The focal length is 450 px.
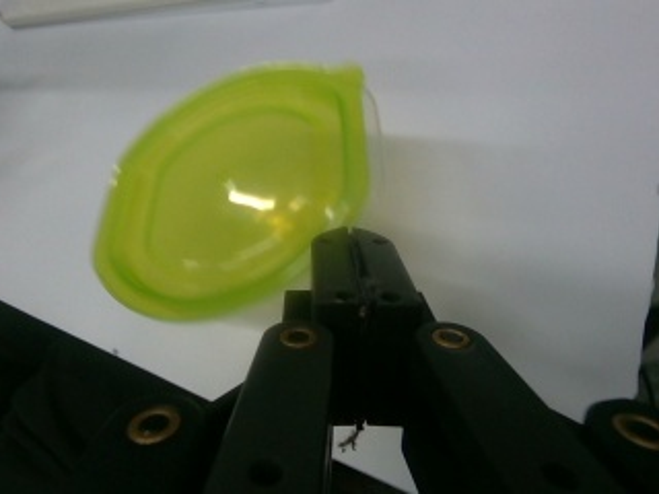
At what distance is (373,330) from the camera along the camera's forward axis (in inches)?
3.07

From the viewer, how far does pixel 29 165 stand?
317mm

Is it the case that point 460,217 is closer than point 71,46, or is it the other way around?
point 460,217

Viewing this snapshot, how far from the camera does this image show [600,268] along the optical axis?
0.525 feet

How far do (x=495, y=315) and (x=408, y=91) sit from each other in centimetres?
12.4

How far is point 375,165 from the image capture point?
21.4cm

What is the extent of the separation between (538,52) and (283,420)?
220 mm

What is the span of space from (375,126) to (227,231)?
104mm

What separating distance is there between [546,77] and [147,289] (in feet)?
0.636

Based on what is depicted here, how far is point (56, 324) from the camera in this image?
0.762ft

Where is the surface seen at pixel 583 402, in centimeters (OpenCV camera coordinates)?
(7.9, 4.8, 14.3)

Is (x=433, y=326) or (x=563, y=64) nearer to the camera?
(x=433, y=326)

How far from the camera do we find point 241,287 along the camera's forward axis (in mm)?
149

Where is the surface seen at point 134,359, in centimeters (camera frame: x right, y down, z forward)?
(-9.2, 5.3, 20.5)

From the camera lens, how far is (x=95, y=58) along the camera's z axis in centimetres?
36.3

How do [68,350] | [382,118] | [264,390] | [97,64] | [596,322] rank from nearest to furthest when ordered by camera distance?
[264,390] < [596,322] < [382,118] < [68,350] < [97,64]

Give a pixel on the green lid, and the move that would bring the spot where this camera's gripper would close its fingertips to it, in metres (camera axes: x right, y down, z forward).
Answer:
[227,233], offset (-0.039, -0.011, 0.046)

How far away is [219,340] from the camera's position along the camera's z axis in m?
0.196
